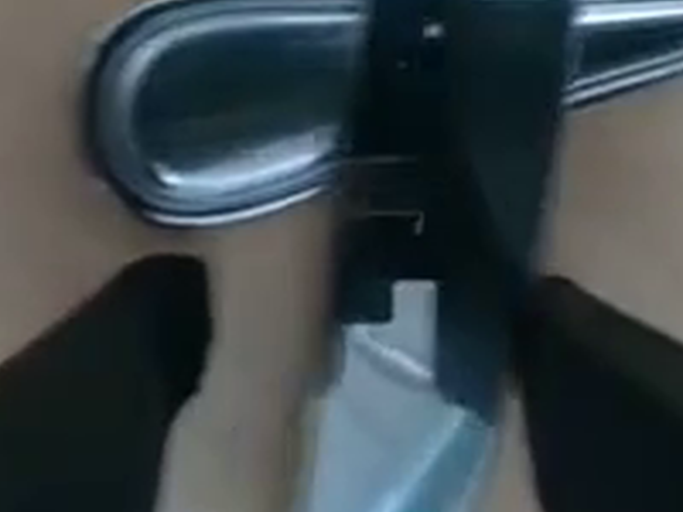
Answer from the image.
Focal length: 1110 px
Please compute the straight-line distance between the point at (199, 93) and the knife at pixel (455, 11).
about 2.3 cm
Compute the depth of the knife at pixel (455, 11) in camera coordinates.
about 9.4 cm
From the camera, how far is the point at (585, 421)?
about 9.1 cm
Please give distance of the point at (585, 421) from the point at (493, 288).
about 1.6 cm
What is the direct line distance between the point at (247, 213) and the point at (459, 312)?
about 2.2 cm
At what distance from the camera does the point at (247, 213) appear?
about 9.6 cm
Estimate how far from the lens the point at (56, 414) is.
about 7.3 cm
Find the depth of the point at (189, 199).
about 9.4 cm
